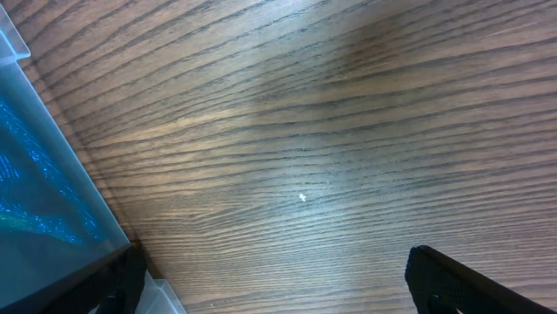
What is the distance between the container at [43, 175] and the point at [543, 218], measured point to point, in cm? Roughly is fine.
33
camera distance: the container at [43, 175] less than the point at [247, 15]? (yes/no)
No
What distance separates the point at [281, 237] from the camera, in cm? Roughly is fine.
21
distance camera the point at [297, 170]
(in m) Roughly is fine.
0.18
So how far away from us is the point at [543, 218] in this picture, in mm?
168
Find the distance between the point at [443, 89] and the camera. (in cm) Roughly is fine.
14
